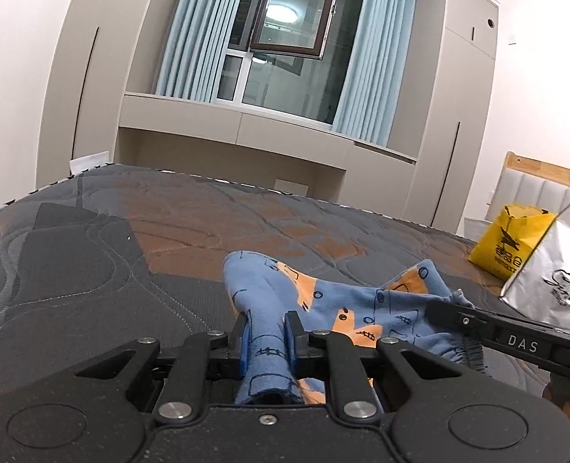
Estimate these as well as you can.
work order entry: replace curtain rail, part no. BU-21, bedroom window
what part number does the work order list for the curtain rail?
BU-21
how far away is the yellow bag at column 510, row 240 from the camera in this shot
0.79 m
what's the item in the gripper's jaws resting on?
it's on a bed with a dark, patterned cover.
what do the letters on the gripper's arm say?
das
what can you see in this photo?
there's a black gripper, a blue and orange piece of fabric, a bed, a yellow bag, a white bag, cabinets, and a window with curtains.
